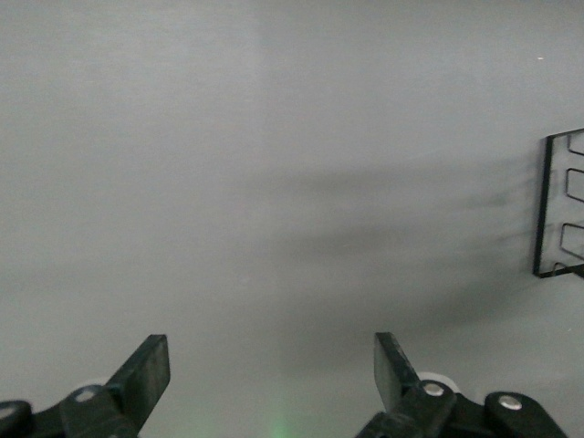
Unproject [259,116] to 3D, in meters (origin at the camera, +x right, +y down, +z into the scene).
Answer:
(-0.045, -0.135, 0.449)

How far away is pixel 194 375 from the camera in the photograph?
562 mm

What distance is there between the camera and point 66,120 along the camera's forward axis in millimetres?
427

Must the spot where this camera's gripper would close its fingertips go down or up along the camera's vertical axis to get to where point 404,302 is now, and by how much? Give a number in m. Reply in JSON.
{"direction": "down", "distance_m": 0.064}

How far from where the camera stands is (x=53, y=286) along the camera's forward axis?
19.35 inches

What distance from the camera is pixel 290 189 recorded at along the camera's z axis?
0.48 metres

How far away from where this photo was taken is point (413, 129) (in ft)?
1.55

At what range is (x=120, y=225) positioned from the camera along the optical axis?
1.556 ft

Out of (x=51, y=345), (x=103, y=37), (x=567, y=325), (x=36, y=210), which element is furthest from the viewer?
(x=567, y=325)

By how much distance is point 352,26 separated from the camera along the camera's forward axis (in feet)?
1.40

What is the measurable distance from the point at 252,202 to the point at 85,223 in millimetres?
224

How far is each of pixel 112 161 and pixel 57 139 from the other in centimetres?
6.7

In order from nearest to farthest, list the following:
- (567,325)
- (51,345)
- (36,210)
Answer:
(36,210) < (51,345) < (567,325)

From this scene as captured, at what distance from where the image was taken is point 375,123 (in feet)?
1.53

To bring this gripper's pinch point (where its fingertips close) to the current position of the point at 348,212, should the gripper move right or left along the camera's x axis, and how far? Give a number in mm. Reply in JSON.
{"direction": "right", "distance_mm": 86}

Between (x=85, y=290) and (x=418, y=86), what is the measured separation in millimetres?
535

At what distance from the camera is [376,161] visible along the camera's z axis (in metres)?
0.48

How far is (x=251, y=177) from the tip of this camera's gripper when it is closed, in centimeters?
33.5

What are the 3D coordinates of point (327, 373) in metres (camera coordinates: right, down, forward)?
(0.054, 0.251, 0.587)

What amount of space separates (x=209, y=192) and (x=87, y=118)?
0.559ft

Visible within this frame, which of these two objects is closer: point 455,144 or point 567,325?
point 455,144

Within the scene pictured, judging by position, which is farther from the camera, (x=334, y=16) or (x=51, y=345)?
(x=51, y=345)

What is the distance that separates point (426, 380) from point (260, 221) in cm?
39.6

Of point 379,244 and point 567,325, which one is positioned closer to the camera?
point 379,244

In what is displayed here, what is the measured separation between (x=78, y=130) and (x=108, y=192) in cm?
8.3

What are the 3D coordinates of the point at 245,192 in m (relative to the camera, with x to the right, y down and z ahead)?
(-0.067, -0.042, 0.477)

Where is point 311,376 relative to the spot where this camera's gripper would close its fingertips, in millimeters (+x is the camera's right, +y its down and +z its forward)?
(38, 193, 422)
